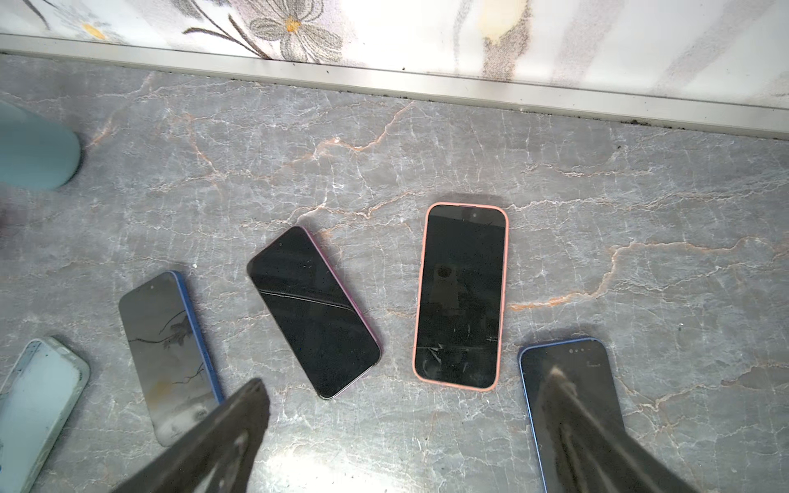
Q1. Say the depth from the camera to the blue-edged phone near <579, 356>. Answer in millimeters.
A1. 231

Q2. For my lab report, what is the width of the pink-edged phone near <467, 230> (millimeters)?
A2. 74

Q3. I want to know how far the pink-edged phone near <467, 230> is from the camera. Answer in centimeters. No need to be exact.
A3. 26

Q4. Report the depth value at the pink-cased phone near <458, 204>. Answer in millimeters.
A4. 258

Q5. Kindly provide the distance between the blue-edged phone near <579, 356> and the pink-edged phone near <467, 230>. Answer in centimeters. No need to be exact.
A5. 13

